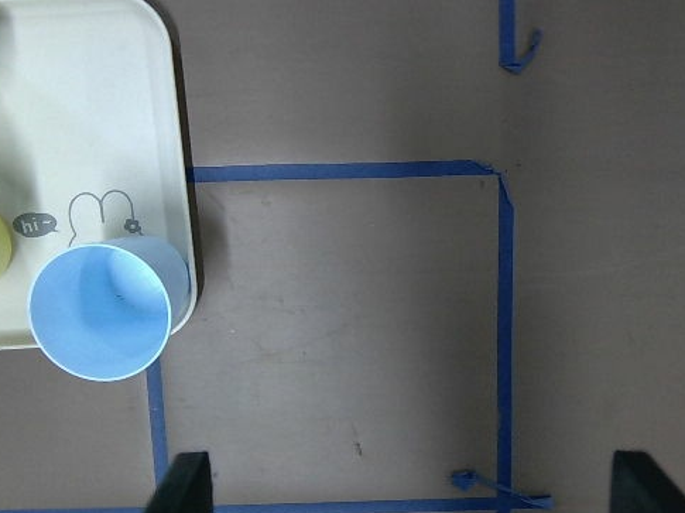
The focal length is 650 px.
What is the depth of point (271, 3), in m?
0.409
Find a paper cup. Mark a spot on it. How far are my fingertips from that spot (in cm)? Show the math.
Where the fingertips would meet: at (417, 464), depth: about 16.0 cm
Paper cup: at (106, 304), depth: about 42.0 cm
Forward = object depth - fingertip depth = 42.0 - 16.0 = 26.0 cm
Right of the fingertips: about -17.9 cm
Down from the fingertips: about -0.9 cm
Distance = sqrt(forward^2 + right^2 + down^2) = sqrt(26.0^2 + (-17.9)^2 + (-0.9)^2) = 31.6 cm
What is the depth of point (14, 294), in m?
0.436
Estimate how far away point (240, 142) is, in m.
0.423
